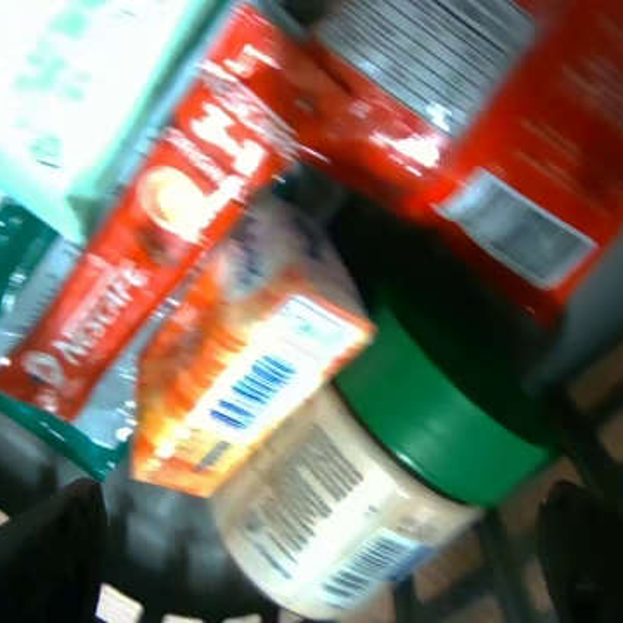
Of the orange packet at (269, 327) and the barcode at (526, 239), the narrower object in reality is the barcode.
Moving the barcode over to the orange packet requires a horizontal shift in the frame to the left.
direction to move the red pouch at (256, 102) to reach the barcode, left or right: right
